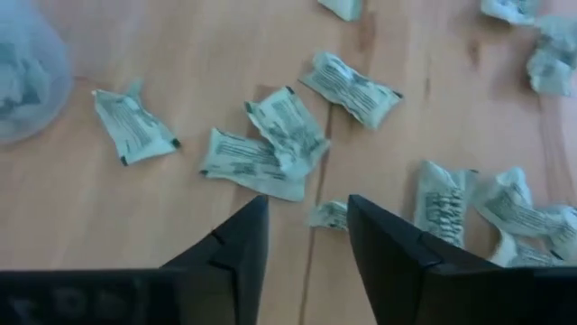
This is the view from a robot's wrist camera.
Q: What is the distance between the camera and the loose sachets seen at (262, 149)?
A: ~15.9 centimetres.
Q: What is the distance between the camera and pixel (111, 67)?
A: ~18.2 centimetres.
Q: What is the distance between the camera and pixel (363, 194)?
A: ~15.5 centimetres.
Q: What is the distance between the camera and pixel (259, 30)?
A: ~18.7 centimetres.
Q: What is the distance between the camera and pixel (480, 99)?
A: ~16.9 centimetres.
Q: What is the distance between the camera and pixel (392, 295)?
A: ~7.3 centimetres.
